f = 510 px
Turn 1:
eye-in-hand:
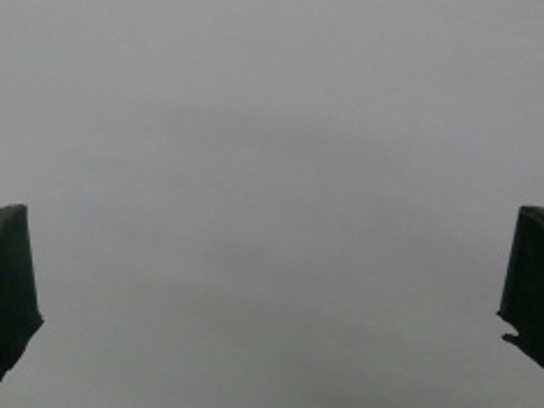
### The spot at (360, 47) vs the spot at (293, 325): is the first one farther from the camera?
yes

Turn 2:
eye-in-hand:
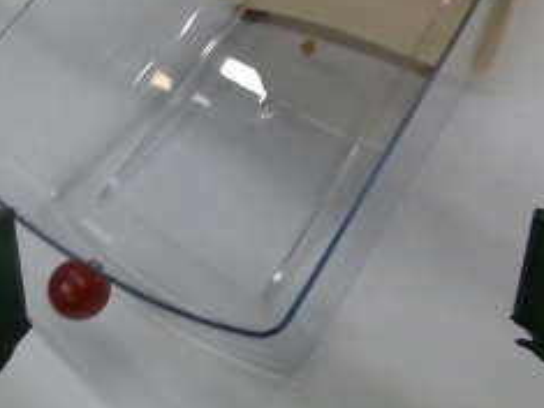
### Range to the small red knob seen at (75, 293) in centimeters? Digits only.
13.6

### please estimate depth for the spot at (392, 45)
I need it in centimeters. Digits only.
22.1

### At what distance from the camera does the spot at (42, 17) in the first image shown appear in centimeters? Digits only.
20.2

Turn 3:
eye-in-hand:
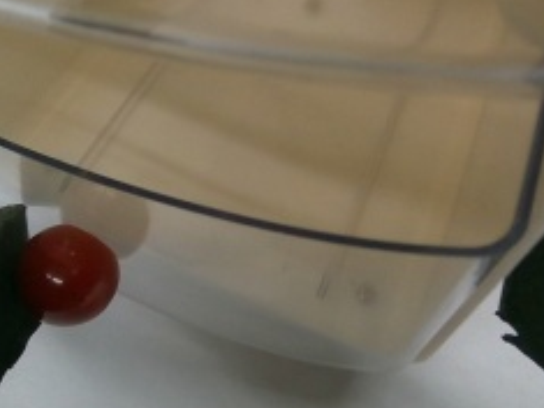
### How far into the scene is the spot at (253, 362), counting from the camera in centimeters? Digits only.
13.2

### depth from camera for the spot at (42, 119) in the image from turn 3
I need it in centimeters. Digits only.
17.0

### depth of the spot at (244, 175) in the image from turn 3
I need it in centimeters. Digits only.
16.0

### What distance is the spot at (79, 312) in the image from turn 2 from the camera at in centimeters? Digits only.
13.9

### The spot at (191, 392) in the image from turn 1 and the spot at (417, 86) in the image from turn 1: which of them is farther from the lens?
spot at (417, 86) in the image from turn 1

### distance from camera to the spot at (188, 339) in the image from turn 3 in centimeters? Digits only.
13.6

